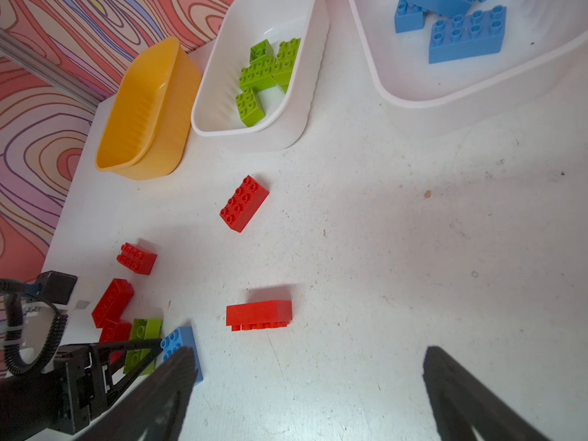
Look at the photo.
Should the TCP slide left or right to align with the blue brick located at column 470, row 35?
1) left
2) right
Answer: 2
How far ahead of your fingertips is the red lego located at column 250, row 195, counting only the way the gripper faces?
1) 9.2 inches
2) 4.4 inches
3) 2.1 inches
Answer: 1
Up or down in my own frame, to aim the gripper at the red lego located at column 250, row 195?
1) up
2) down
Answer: 2
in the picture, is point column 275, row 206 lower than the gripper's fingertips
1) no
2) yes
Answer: 1
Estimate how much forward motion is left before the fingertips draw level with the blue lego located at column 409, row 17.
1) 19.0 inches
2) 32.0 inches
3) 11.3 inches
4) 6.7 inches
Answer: 3
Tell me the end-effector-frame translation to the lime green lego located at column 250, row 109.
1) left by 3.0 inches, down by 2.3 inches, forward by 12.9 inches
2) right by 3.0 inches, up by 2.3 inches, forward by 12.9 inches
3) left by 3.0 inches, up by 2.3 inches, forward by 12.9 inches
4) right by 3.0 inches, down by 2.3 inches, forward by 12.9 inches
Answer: 3
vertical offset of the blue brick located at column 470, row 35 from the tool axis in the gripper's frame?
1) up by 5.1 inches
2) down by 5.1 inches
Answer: 1
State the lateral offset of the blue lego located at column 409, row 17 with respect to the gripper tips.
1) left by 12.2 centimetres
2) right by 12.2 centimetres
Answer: 2
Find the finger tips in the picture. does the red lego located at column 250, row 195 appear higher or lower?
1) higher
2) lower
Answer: 1
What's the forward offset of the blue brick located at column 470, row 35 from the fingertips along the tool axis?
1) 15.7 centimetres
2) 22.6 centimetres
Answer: 2
